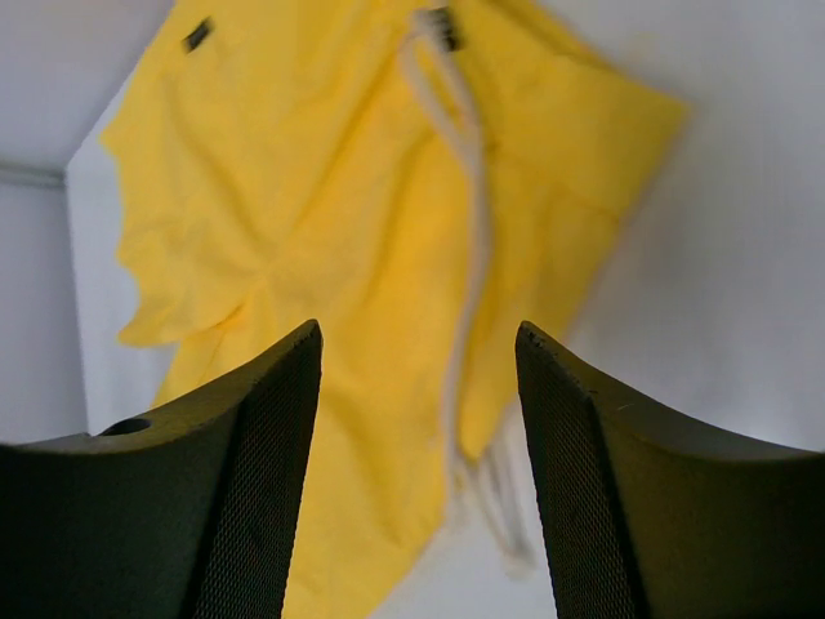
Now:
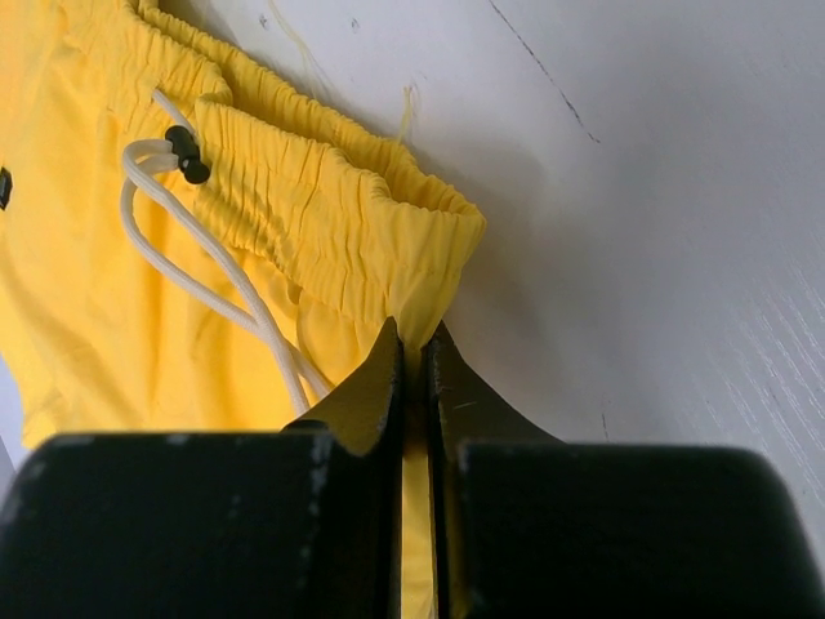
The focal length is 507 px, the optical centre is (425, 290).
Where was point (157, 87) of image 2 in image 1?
out of view
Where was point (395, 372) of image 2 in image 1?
on the gripper
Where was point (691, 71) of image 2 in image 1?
out of view
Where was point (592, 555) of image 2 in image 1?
on the gripper
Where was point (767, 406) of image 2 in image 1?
out of view
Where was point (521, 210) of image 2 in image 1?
[763, 123]
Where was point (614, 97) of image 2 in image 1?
out of view
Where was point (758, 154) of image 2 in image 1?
out of view
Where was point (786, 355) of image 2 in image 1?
out of view
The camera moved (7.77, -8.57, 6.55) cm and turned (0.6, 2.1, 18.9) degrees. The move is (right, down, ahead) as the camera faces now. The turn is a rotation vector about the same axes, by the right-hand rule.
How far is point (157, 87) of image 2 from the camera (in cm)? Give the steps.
In image 1: out of view, so can't triangulate
Depth by eye ~ 16.8 cm
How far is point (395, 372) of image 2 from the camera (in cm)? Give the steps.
In image 1: it moves with the camera, so can't triangulate
Depth by eye ~ 10.6 cm
